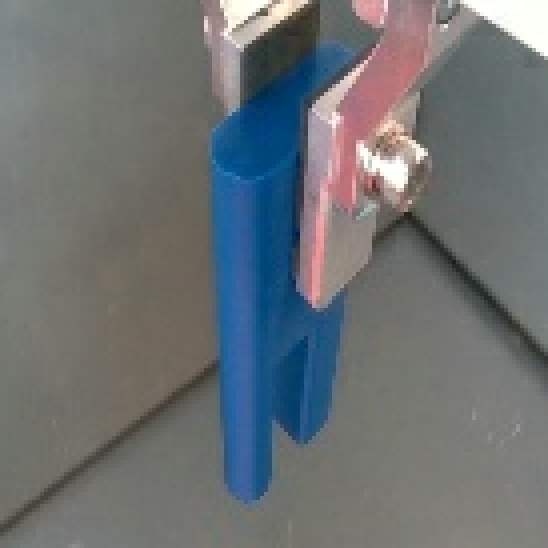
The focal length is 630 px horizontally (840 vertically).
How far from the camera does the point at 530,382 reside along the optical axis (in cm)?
37.9

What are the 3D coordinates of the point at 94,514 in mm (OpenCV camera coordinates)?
(-99, 99, 332)

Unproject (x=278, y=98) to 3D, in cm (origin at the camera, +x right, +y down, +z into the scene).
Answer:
(0.1, -2.8, 14.0)

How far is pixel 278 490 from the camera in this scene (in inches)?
13.40

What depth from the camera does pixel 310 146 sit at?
125 millimetres

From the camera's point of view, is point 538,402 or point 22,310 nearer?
point 22,310

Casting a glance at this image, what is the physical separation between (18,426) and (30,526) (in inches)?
1.68

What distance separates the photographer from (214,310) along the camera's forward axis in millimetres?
375

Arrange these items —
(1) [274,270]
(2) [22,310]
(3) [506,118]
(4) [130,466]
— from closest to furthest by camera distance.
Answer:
(1) [274,270] < (2) [22,310] < (4) [130,466] < (3) [506,118]

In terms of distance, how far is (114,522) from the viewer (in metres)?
0.330

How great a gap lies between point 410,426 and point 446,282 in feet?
0.301

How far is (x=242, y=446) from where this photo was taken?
7.00 inches

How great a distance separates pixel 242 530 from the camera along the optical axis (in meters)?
0.328

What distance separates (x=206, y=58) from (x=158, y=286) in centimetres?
10.3

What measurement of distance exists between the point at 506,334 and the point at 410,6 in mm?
324

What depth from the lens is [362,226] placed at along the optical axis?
0.455ft

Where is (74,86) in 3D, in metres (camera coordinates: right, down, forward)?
(-0.106, -0.074, 0.338)

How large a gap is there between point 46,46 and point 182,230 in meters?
0.101

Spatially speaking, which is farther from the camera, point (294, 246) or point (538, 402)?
point (538, 402)

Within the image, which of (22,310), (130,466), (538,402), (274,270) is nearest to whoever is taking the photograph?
(274,270)

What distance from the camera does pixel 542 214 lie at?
391mm

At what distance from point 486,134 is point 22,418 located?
31.3 cm

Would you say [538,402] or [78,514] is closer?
[78,514]
